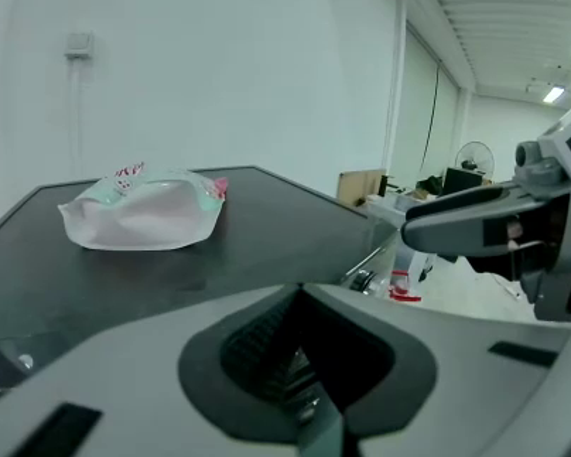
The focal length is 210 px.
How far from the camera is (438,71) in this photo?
2.170m

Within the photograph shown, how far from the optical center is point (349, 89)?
43.06 inches

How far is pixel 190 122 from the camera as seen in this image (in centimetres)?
69.9

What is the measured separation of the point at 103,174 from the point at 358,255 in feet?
2.736

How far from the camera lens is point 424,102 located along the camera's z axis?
2151 millimetres

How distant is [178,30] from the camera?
1.641ft

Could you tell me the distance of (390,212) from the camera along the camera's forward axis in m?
1.373

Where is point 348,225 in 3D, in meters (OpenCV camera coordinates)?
(0.096, -0.003, 0.321)

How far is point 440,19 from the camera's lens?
1292 mm

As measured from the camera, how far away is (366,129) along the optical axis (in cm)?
135.5

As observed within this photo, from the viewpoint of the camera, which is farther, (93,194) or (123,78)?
(123,78)

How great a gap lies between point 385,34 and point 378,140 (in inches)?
33.33

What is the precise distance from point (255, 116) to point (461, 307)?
2121 mm

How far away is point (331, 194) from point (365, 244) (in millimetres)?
1160

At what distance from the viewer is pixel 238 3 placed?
54.1cm

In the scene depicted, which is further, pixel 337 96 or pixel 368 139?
pixel 368 139

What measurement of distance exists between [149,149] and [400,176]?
2.592 m

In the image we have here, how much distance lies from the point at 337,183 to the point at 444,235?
1.312 metres

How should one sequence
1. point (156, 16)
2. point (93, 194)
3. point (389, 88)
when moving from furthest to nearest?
point (389, 88) > point (156, 16) > point (93, 194)

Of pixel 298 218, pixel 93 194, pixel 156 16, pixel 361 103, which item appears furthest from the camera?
pixel 361 103

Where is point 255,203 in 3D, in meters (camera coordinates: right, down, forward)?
(-0.055, -0.045, 0.380)

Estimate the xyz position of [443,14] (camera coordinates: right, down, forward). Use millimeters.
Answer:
(1840, -2306, 1276)

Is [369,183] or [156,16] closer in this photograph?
[156,16]
